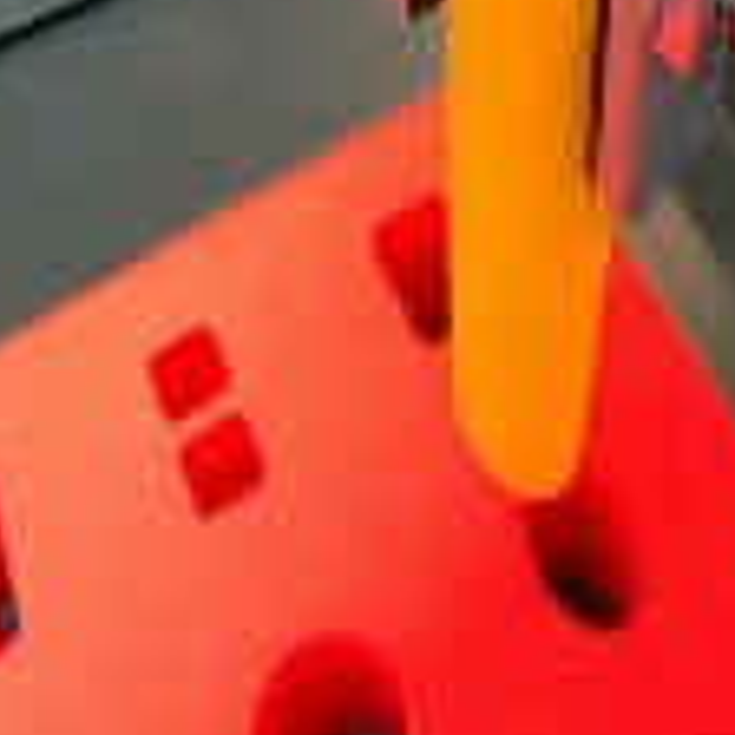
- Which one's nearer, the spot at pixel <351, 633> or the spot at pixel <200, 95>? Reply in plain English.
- That's the spot at pixel <351, 633>.
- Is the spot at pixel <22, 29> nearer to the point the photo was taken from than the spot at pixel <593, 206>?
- No
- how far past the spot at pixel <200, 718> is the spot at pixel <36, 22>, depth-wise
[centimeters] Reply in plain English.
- Roughly 17.3 centimetres farther from the camera.
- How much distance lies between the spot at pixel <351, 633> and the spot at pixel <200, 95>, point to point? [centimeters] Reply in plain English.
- Estimated: 20.1 centimetres.
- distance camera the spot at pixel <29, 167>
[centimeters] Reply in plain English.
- Roughly 39.1 centimetres.
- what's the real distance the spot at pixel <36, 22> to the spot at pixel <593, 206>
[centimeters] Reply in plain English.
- About 32.7 centimetres apart.
